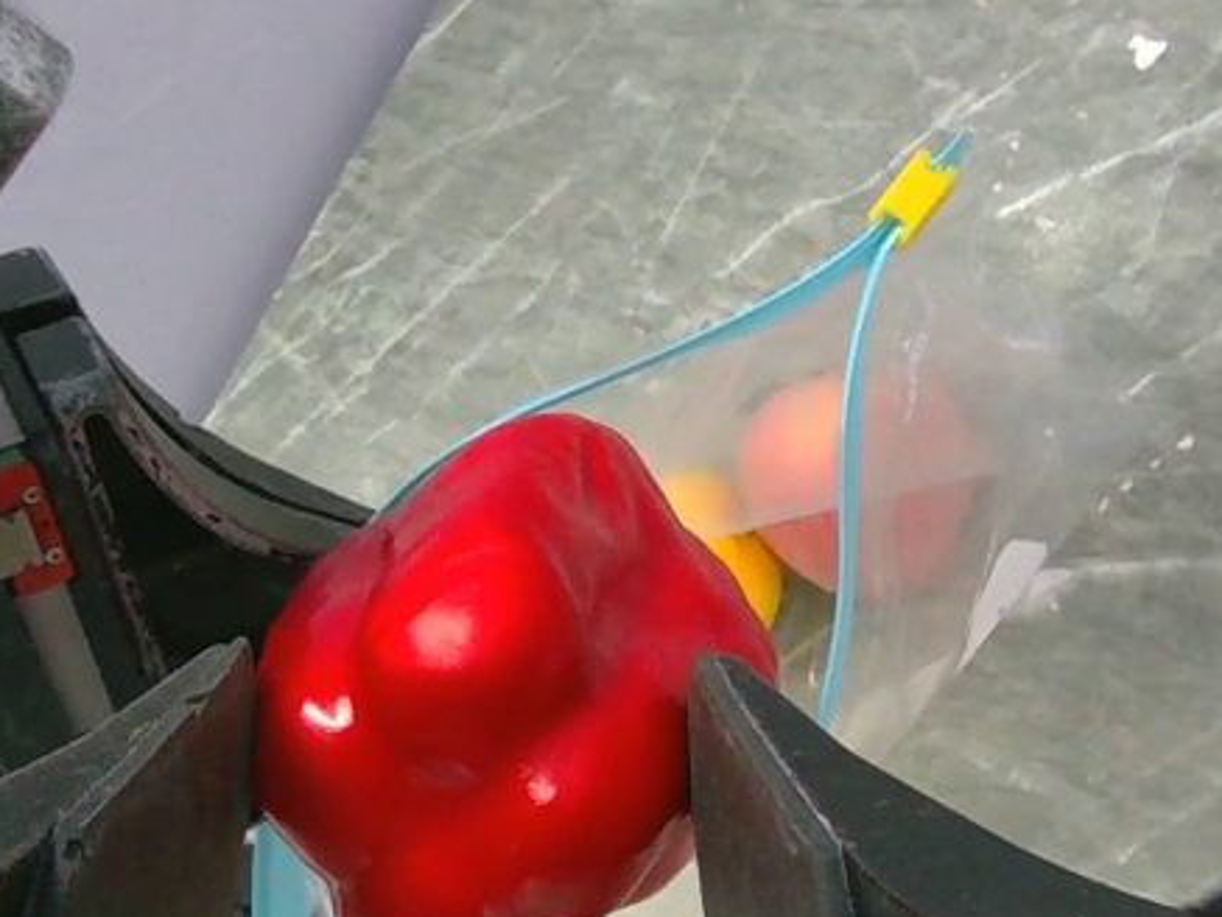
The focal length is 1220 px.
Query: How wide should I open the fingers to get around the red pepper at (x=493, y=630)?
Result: 64 mm
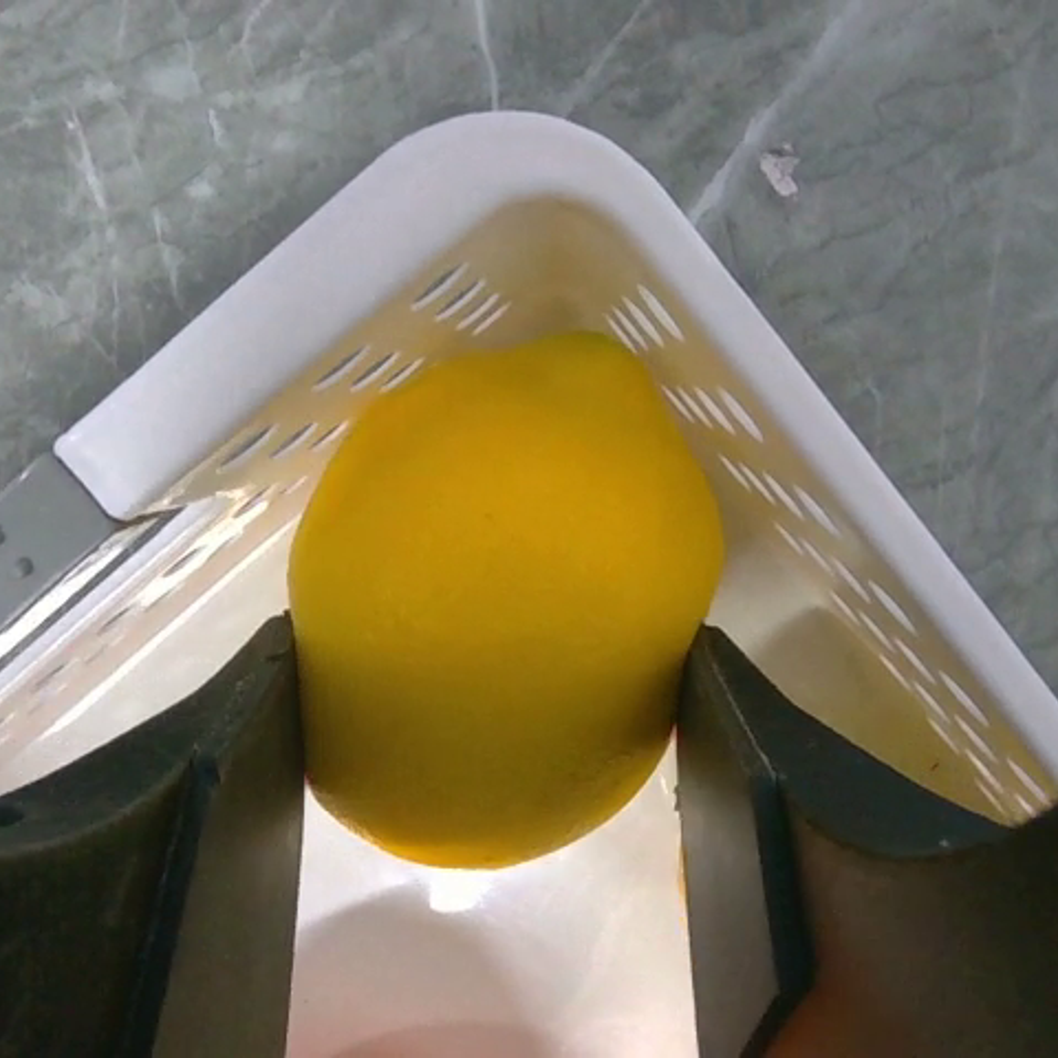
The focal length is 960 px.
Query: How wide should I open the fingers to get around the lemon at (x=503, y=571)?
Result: 57 mm
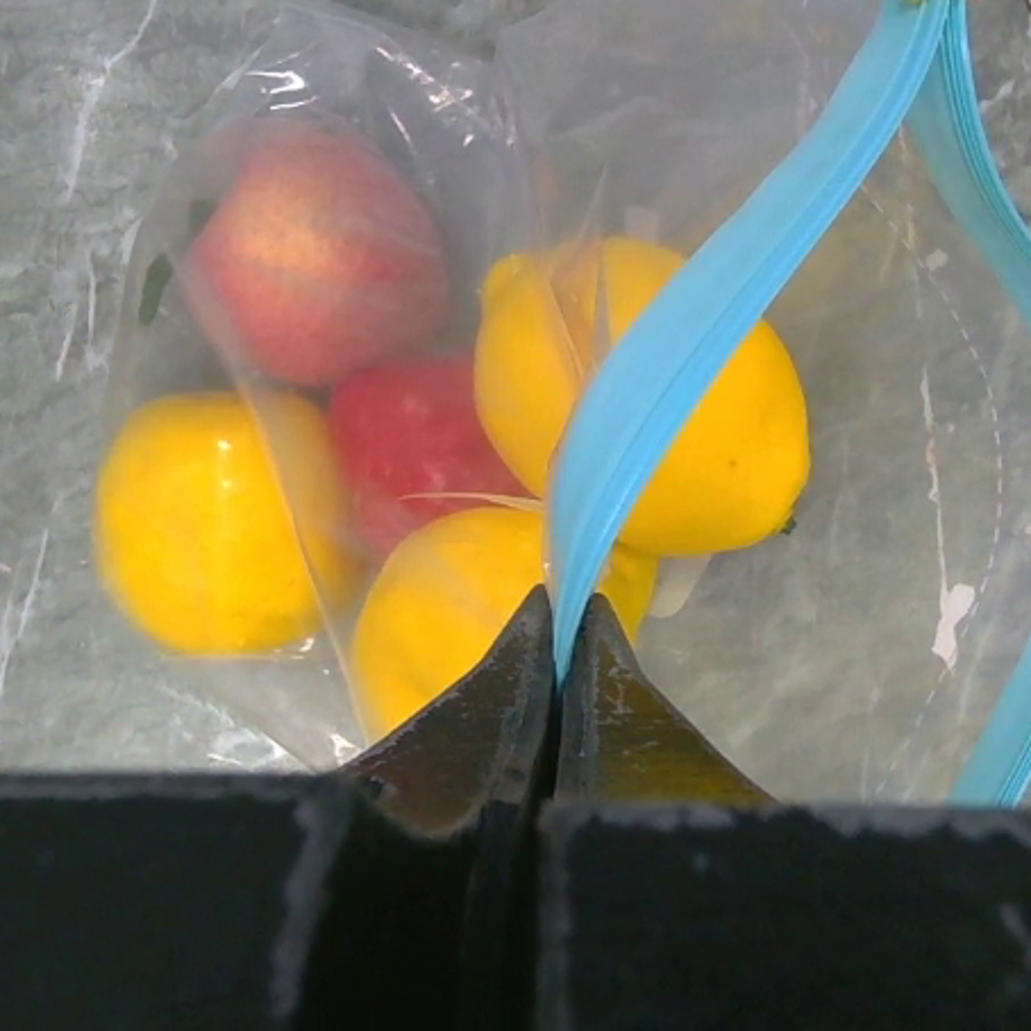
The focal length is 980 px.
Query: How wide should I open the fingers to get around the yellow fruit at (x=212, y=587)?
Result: 66 mm
